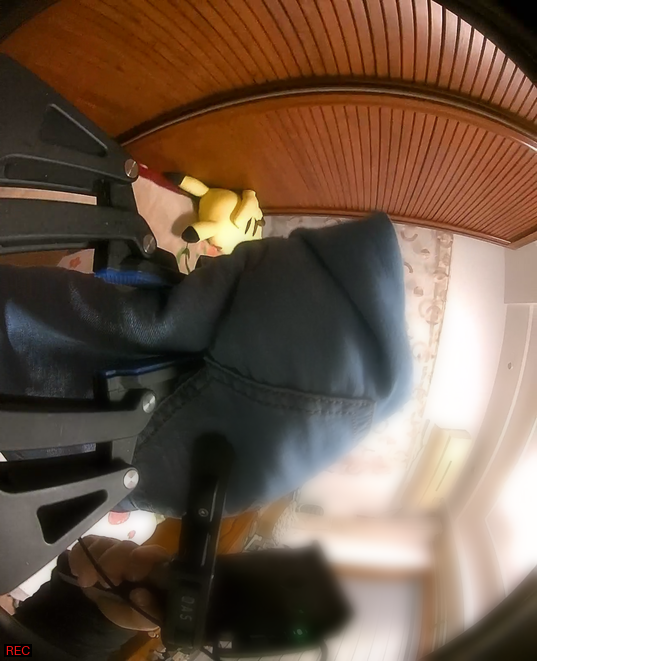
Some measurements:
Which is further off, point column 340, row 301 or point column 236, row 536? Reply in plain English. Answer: From the camera's viewpoint, the farther of point column 340, row 301 and point column 236, row 536 is point column 236, row 536.
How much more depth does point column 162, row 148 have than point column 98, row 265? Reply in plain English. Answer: From the viewpoint, point column 162, row 148 is farther than point column 98, row 265 by approximately 50.3 cm.
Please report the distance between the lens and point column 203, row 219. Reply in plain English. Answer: Looking through the camera, point column 203, row 219 is about 81.4 cm away.
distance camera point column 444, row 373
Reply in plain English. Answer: The range from the camera to point column 444, row 373 is 161.1 cm.
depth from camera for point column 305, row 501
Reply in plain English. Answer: The range from the camera to point column 305, row 501 is 200.5 cm.
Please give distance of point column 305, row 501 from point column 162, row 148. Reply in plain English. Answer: The distance of point column 305, row 501 from point column 162, row 148 is about 274.8 cm.
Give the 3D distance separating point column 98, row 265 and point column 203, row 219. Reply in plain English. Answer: Straight-line distance, point column 98, row 265 to point column 203, row 219: 82.7 cm.
